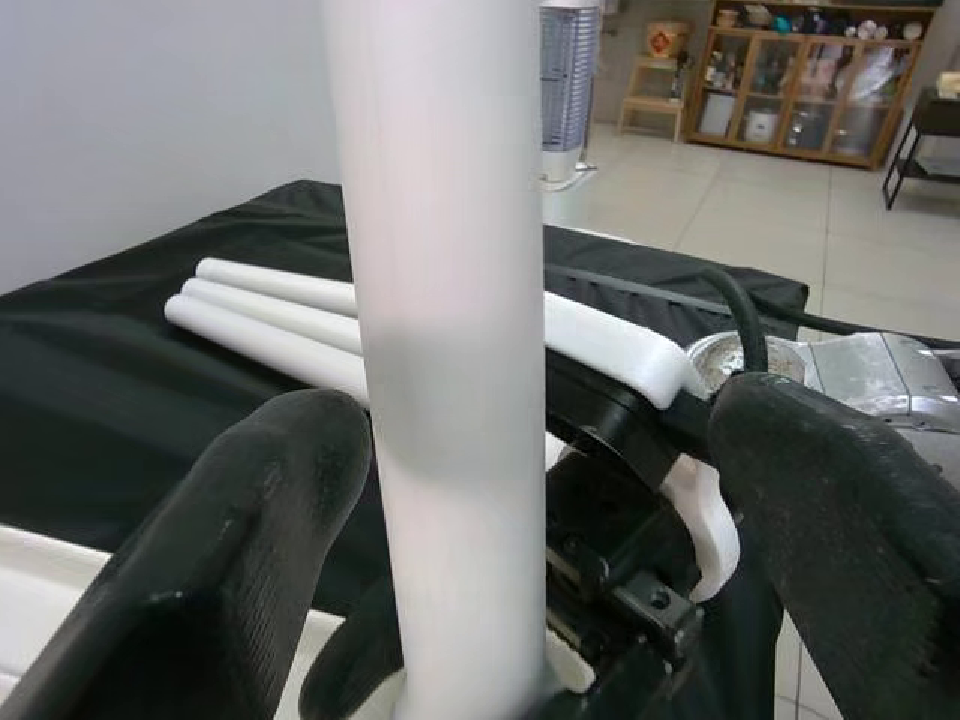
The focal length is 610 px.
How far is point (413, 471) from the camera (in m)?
0.11
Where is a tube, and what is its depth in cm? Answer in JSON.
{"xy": [435, 86], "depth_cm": 8.7}
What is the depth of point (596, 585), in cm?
15.3
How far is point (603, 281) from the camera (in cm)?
65.9
